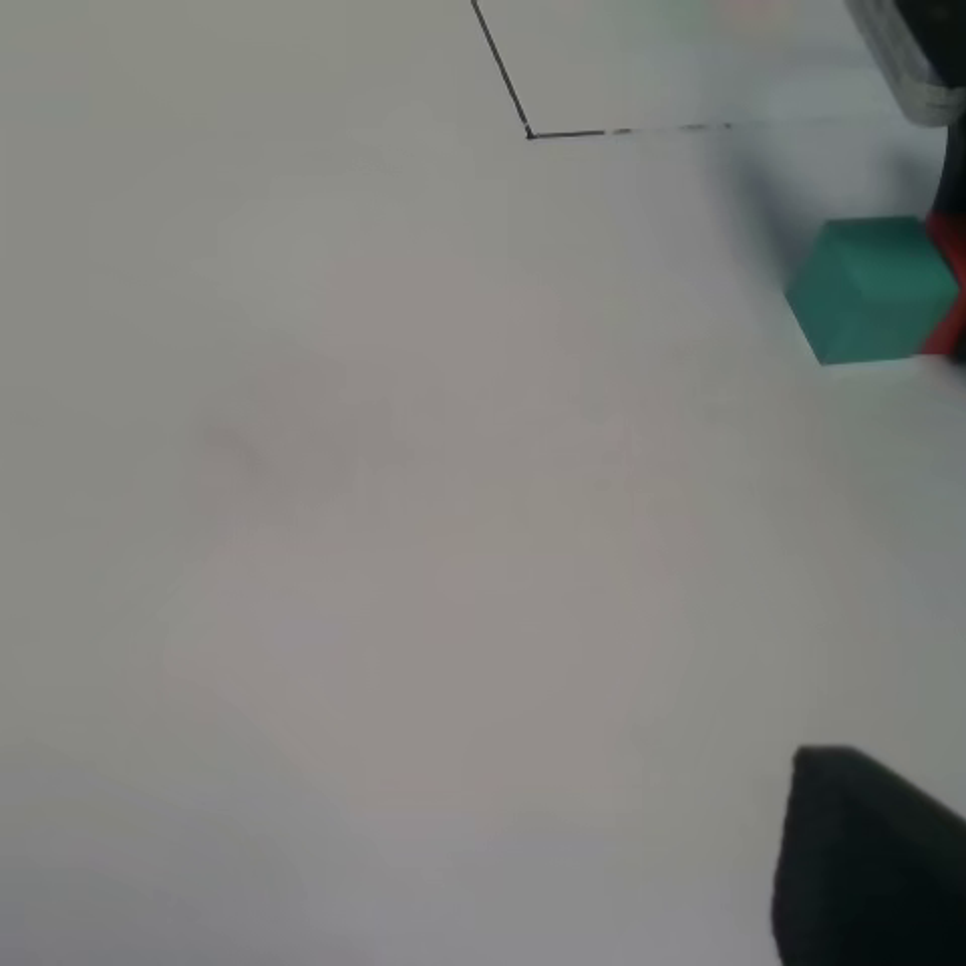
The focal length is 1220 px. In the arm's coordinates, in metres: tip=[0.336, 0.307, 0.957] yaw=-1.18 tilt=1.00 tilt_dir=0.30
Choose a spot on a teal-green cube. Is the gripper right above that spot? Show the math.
Teal-green cube: at (876, 286)
Going straight down, the gripper lands: below the image
Offset right in the image ≈ 0.217 m
Offset up in the image ≈ 0.269 m
Image right, in the arm's axes = (cos(yaw), sin(yaw)) = (cos(-1.18), sin(-1.18)) = (0.381, -0.925)
Image up, in the arm's axes = (-sin(yaw), cos(yaw)) = (0.925, 0.381)
Move = offset right × image right + offset up × image up = 0.217 × (0.381, -0.925) + 0.269 × (0.925, 0.381) = (0.332, -0.098) m
Goal = tip + move = (0.336, 0.307) + (0.332, -0.098) = (0.668, 0.209) m
Length of the move = √(0.332² + (-0.098)²) = 0.346 m
Lined up (within 0.02 m)? 0.346 ≥ 0.02, so no
